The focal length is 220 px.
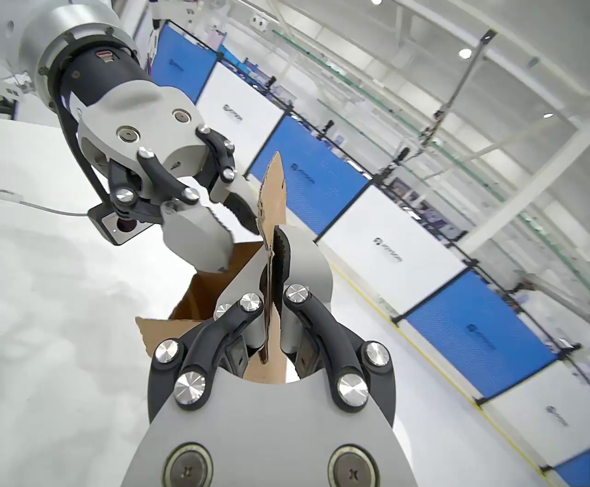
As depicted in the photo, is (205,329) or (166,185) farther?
(166,185)

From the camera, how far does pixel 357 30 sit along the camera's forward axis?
12.807ft

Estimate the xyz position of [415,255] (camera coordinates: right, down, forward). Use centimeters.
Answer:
(148.0, 21.2, 239.0)

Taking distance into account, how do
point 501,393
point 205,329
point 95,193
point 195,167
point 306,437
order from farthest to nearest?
point 501,393 → point 95,193 → point 195,167 → point 205,329 → point 306,437

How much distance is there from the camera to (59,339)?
0.230 metres

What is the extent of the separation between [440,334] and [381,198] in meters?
1.669

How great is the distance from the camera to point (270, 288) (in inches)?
4.27

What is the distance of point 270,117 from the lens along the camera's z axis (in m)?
2.729

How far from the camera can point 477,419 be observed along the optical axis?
6.769 feet

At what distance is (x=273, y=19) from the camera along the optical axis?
4199 mm

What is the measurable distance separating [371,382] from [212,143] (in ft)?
0.533

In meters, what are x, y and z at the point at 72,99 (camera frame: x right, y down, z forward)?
(-0.125, -0.084, 0.132)

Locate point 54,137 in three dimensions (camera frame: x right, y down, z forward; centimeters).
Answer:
(-46.6, -20.8, 45.2)

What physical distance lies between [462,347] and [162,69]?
16.755ft

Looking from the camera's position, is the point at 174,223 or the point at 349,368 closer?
the point at 349,368

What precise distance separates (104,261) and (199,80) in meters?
3.413

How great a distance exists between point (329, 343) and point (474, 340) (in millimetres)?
3222

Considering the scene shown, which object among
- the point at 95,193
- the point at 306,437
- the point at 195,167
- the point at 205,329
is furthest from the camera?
the point at 95,193

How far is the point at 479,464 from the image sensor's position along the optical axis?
154.0cm

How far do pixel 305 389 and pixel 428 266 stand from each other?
281.0 centimetres

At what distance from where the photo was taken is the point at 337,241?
2.733m

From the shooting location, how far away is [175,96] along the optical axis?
0.501 feet

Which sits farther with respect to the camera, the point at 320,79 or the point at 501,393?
the point at 320,79
